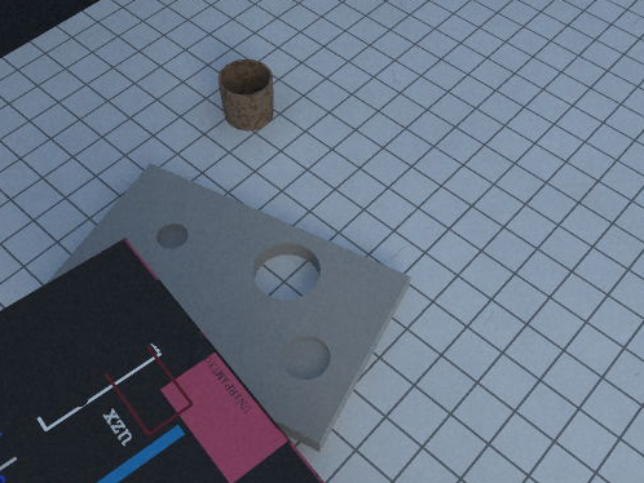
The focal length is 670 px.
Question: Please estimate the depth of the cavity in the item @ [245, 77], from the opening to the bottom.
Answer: About 2.3 cm

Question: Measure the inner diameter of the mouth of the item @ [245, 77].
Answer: About 2.8 cm

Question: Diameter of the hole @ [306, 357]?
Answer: About 2.3 cm

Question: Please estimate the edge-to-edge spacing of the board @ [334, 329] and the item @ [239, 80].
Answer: About 5.4 cm

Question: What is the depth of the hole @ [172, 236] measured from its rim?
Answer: About 0.5 cm

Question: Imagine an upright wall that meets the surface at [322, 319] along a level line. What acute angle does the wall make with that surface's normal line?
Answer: About 0 deg

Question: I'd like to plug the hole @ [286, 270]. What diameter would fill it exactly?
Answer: About 3.4 cm

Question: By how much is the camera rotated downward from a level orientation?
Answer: About 55 deg

